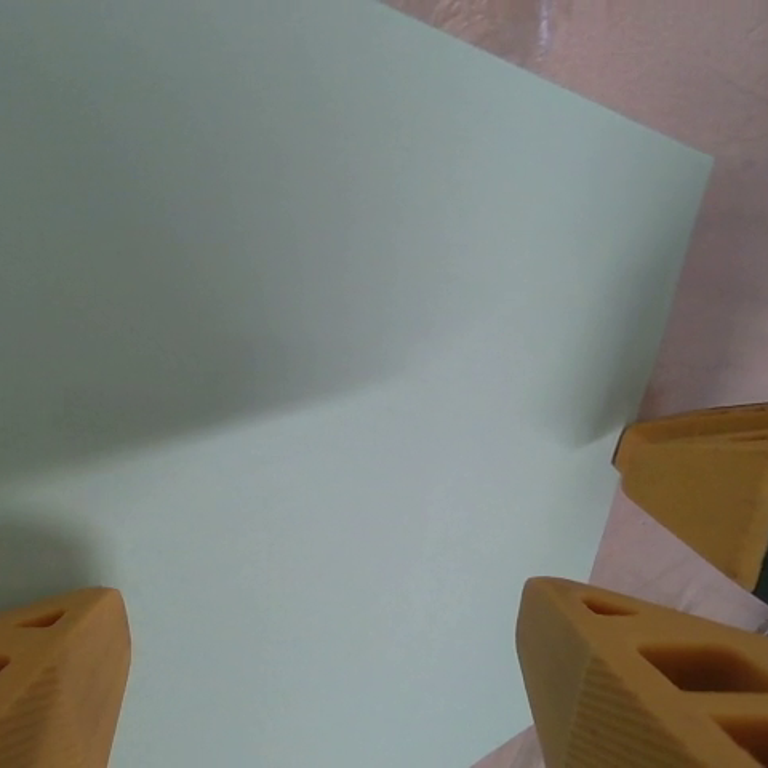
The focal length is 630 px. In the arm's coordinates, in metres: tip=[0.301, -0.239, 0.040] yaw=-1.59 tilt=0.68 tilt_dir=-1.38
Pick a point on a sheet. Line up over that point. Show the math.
Sheet: at (288, 320)
Spot straight below the gripper: (232, 536)
Error right in the picture ≈ 0.012 m
Error up in the picture ≈ 0.038 m
Picture right, in the arm's axes = (cos(yaw), sin(yaw)) = (cos(-1.59), sin(-1.59)) = (-0.019, -1.000)
Picture up, in the arm's axes = (-sin(yaw), cos(yaw)) = (1.000, -0.019)
Move = error right × picture right + error up × picture up = 0.012 × (-0.019, -1.000) + 0.038 × (1.000, -0.019) = (0.038, -0.013) m
New position = tip + move = (0.301, -0.239) + (0.038, -0.013) = (0.339, -0.252) m
Distance to move = √(0.038² + (-0.013)²) = 0.040 m
Lined up before the move (within 0.02 m)? 0.040 ≥ 0.02, so no
